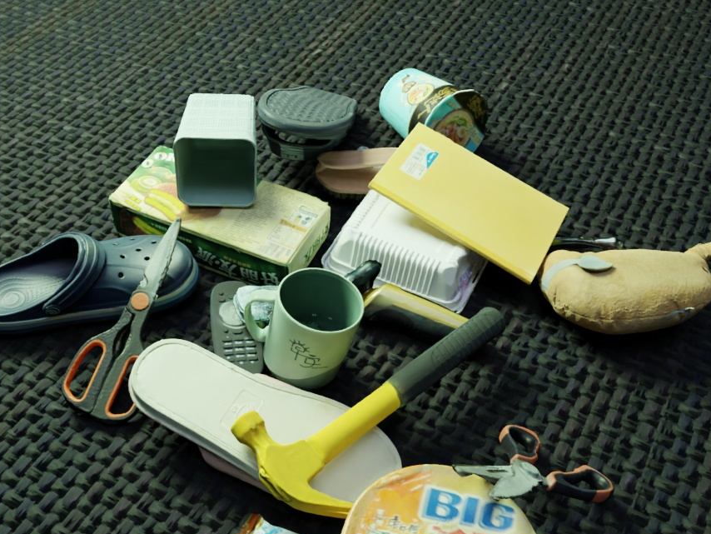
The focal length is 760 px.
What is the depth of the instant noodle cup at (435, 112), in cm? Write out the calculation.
Edges: (379, 97), (487, 119)
Actual span ~ 14.6 cm
Apparent span = sqrt((487 - 379)**2 + (119 - 97)**2) = 110 px
Depth = focal length * actual span / apparent span = 760 * 14.6 / 110 = 100.9 cm
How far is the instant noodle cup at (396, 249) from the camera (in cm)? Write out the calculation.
Edges: (343, 226), (470, 294)
Actual span ~ 16.7 cm
Apparent span = sqrt((470 - 343)**2 + (294 - 226)**2) = 144 px
Depth = focal length * actual span / apparent span = 760 * 16.7 / 144 = 88.1 cm
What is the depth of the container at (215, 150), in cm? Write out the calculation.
Edges: (215, 93), (215, 207)
Actual span ~ 13.1 cm
Apparent span = 207 - 93 = 114 px
Depth = focal length * actual span / apparent span = 760 * 13.1 / 114 = 87.3 cm
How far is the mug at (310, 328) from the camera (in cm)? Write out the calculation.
Edges: (306, 267), (306, 389)
Actual span ~ 12.1 cm
Apparent span = 389 - 267 = 122 px
Depth = focal length * actual span / apparent span = 760 * 12.1 / 122 = 75.4 cm
